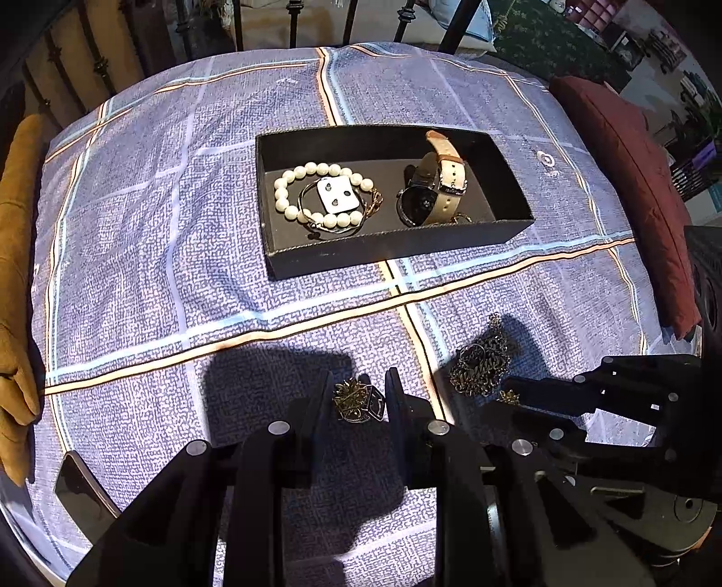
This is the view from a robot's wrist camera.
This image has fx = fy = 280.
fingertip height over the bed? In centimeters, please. About 3.8 cm.
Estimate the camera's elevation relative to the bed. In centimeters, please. About 17.1 cm.
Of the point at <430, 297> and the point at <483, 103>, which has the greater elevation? The point at <483, 103>.
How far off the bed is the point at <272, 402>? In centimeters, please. About 0.0 cm.
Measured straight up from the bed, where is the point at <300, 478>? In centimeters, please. About 8.8 cm.
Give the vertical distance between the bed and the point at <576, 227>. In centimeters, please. About 1.6 cm.
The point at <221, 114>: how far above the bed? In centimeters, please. About 1.9 cm.
